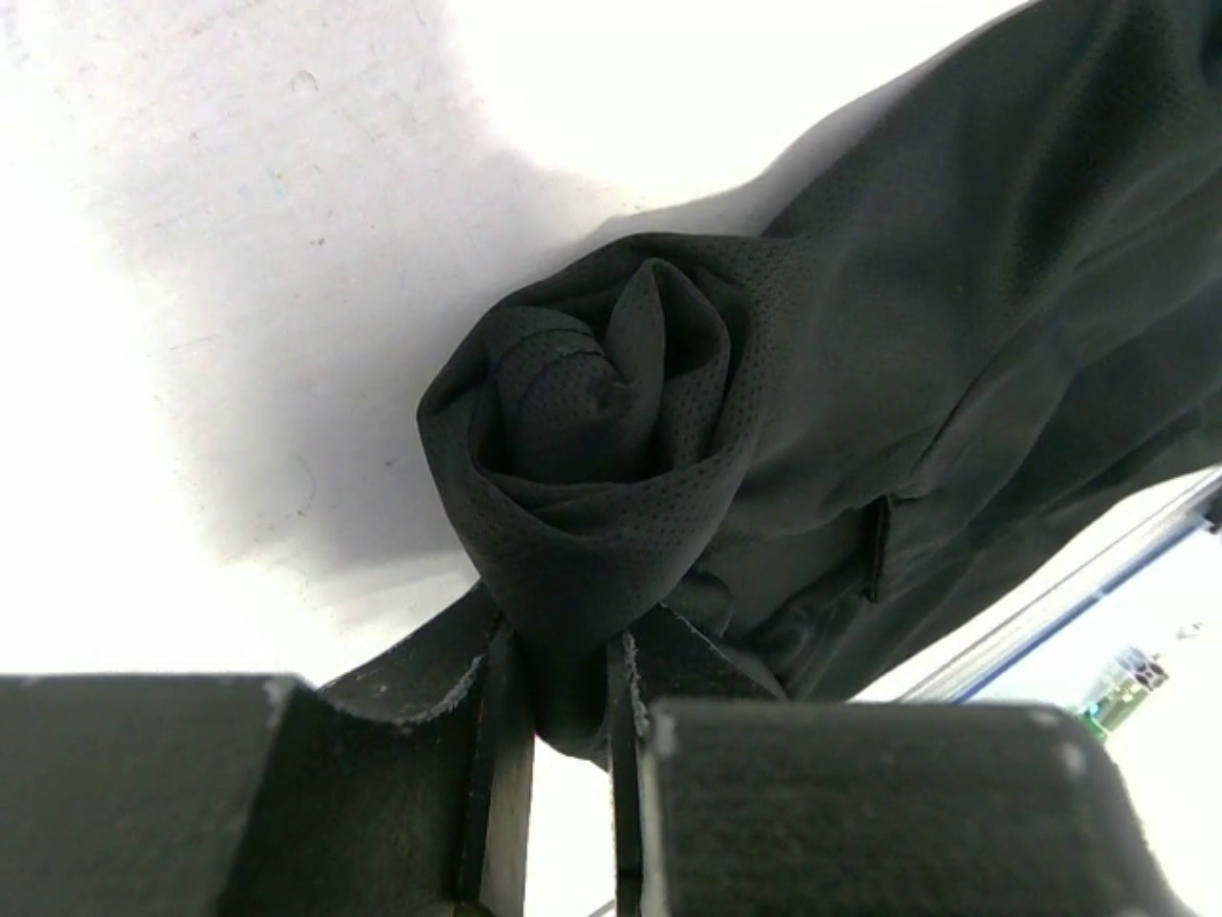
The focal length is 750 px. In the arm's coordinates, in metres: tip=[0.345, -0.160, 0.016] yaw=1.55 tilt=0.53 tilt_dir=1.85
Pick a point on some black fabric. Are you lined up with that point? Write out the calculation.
Black fabric: pixel (812, 434)
Spot straight below the gripper: (561, 527)
Offset right in the picture ~ 0.056 m
Offset up in the picture ~ 0.009 m
Picture right, in the arm's axes = (cos(yaw), sin(yaw)) = (cos(1.55), sin(1.55)) = (0.021, 1.000)
Picture up, in the arm's axes = (-sin(yaw), cos(yaw)) = (-1.000, 0.021)
Move = offset right * picture right + offset up * picture up = 0.056 * (0.021, 1.000) + 0.009 * (-1.000, 0.021) = (-0.008, 0.056) m
Target = tip + move = (0.345, -0.160) + (-0.008, 0.056) = (0.337, -0.104) m
Distance to move = sqrt((-0.008)**2 + 0.056**2) = 0.057 m
Lined up (within 0.02 m)? 0.057 >= 0.02, so no
